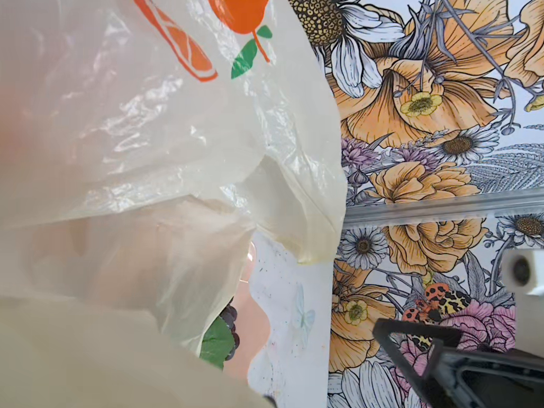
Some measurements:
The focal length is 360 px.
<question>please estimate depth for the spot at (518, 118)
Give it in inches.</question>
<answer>around 26.0 inches</answer>
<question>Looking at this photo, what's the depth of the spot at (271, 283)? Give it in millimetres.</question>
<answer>around 599 millimetres</answer>
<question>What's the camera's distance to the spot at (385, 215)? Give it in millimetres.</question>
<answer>around 966 millimetres</answer>
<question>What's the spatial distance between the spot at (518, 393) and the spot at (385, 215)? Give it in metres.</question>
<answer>around 0.778 metres</answer>
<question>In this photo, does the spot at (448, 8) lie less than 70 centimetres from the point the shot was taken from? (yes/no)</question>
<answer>yes</answer>
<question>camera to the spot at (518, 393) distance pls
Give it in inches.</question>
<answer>around 8.2 inches</answer>
